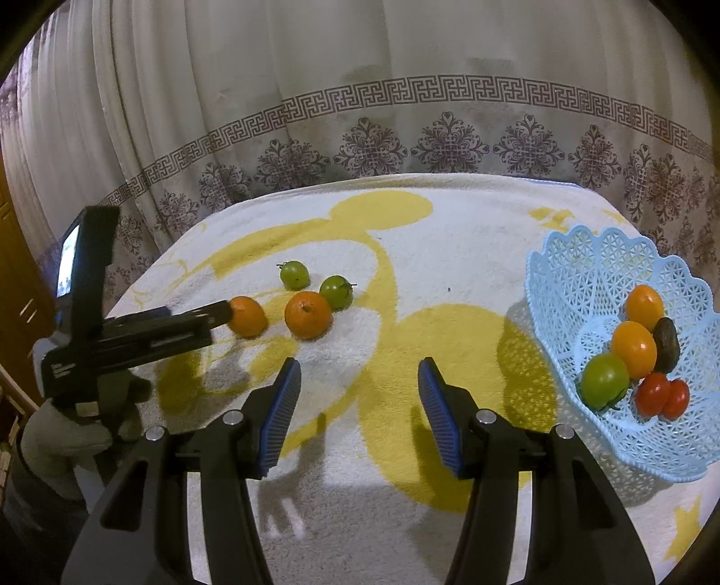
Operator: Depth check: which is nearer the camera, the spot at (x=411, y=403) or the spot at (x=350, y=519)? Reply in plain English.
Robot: That's the spot at (x=350, y=519).
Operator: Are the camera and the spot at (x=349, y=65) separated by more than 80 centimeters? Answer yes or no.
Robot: No
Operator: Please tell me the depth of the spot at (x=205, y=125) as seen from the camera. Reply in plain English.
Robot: The spot at (x=205, y=125) sits about 45.8 centimeters away.
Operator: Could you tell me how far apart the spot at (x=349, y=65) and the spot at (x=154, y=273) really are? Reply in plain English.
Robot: They're about 50.1 centimeters apart.
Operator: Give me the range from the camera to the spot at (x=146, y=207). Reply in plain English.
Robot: 50.8 centimeters from the camera.
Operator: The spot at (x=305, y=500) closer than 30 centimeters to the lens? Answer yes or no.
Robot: Yes
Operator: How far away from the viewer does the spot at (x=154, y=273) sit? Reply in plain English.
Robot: Maybe 38.6 centimeters.
